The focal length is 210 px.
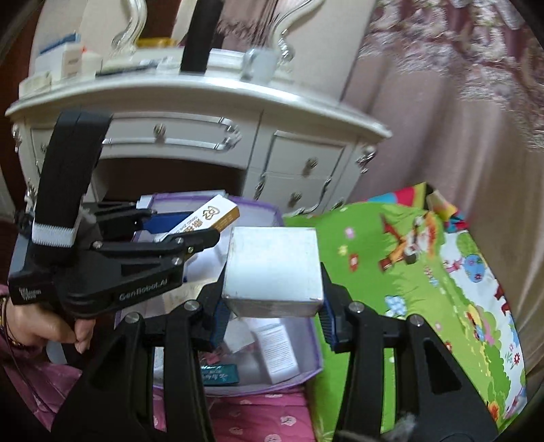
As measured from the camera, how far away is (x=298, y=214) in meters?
0.633

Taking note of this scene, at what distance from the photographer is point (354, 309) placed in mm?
75

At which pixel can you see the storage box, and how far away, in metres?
[272,218], 0.408 metres

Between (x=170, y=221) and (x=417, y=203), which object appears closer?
(x=170, y=221)

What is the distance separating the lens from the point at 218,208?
0.657 ft

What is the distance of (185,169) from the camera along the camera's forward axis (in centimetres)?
57.4

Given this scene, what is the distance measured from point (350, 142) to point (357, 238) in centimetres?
30.2

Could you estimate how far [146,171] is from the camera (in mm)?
556

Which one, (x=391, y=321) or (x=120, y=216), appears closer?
(x=391, y=321)

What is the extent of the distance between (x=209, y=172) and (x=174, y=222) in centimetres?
44.1

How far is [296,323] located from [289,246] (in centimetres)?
21.5

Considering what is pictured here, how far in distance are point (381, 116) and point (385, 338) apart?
753 mm

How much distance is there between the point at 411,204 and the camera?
0.398m

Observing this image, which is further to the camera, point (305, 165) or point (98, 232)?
point (305, 165)

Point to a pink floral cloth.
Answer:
(255, 418)

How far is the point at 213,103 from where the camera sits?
1.264 feet

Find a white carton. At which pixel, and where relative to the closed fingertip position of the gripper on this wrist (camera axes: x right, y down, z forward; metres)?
(277, 354), offset (0.002, 0.154, 0.106)

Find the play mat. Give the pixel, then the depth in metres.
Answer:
(425, 272), 0.377 metres

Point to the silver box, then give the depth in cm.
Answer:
(274, 269), 9.4 cm

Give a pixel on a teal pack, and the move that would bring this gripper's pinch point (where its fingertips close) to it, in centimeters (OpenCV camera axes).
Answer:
(218, 374), offset (-8.0, 18.8, 8.9)

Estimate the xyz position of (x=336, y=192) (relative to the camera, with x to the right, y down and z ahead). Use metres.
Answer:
(0.189, -0.063, 0.628)

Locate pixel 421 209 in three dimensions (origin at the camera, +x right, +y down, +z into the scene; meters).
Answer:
(0.346, -0.008, 0.408)

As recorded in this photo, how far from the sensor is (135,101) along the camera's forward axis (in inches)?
12.87
